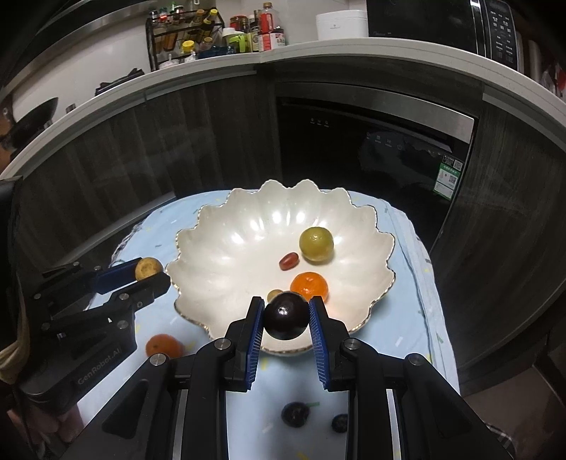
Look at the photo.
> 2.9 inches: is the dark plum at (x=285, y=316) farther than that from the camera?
Yes
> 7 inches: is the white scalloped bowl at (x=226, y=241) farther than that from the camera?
Yes
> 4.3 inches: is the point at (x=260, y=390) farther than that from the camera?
Yes
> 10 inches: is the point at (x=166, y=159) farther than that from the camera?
Yes
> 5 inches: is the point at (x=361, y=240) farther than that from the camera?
Yes
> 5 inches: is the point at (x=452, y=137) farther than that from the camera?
Yes
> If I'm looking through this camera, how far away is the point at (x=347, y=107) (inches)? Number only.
17
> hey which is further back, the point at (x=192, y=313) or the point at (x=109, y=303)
point at (x=192, y=313)
